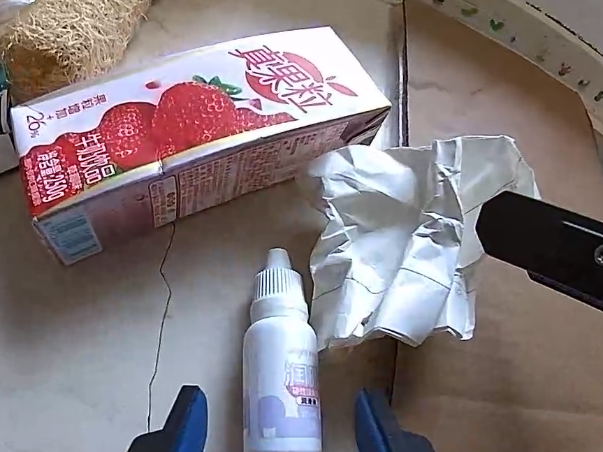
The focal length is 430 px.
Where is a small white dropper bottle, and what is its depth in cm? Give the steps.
Location: (281, 376)
Opposite edges: (242, 355), (317, 354)
Span in pixels = √((317 - 242)² + (355 - 354)²) = 75 px
True span ≈ 2.2 cm
Depth = focal length · true span / span in pixels = 430 · 2.2 / 75 = 12.6 cm
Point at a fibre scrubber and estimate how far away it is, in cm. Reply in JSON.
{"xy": [75, 19], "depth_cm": 12.7}
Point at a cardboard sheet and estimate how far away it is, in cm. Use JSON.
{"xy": [508, 376], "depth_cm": 15.7}
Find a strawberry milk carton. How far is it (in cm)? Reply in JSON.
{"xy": [193, 131], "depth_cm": 13.0}
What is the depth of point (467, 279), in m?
0.14
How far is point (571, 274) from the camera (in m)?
0.09
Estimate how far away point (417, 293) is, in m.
0.12
